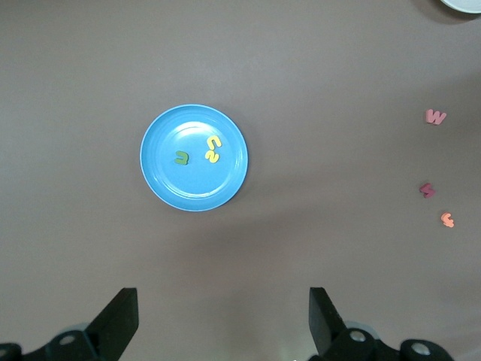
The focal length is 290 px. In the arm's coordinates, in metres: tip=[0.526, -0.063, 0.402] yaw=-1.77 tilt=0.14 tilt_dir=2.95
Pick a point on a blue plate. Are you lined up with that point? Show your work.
Blue plate: pixel (161, 180)
Going straight down, the gripper lands at: (236, 169)
Offset right in the picture ≈ -0.142 m
Offset up in the picture ≈ -0.018 m
Picture right, in the arm's axes = (cos(yaw), sin(yaw)) = (cos(-1.77), sin(-1.77)) = (-0.198, -0.980)
Picture up, in the arm's axes = (-sin(yaw), cos(yaw)) = (0.980, -0.198)
Move = offset right × picture right + offset up × picture up = -0.142 × (-0.198, -0.980) + (-0.018) × (0.980, -0.198) = (0.010, 0.143) m
New position = tip + move = (0.526, -0.063) + (0.010, 0.143) = (0.536, 0.080) m
Length of the move = √(0.010² + 0.143²) = 0.143 m
Lined up (within 0.02 m)? 0.143 ≥ 0.02, so no
